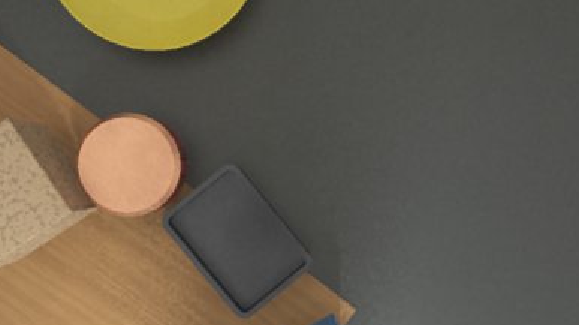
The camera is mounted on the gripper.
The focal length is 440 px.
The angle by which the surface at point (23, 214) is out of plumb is 90°.
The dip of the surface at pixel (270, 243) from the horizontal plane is 0°.
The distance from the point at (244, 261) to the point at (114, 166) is 14 centimetres.
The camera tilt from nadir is 1°.
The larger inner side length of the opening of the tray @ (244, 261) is 11 centimetres.
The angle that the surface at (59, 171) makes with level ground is 90°.
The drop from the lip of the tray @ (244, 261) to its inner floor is 1 centimetre.
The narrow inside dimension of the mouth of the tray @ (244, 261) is 7 centimetres.
